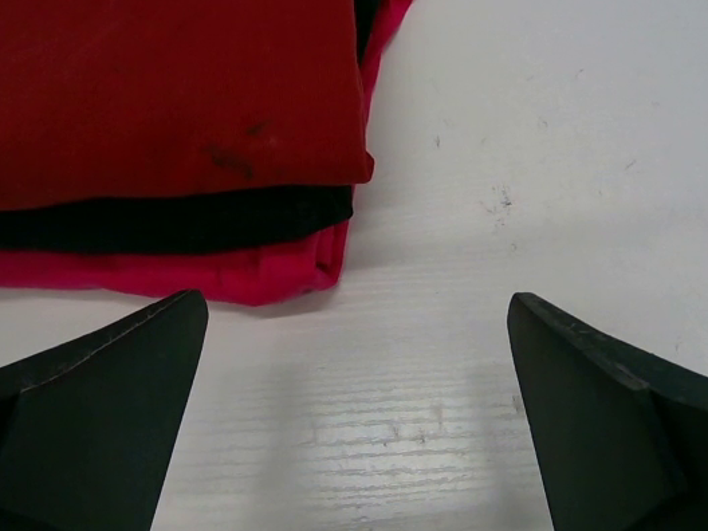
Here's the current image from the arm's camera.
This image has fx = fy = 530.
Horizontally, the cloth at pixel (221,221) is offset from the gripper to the left.
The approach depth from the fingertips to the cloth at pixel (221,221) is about 41 mm.
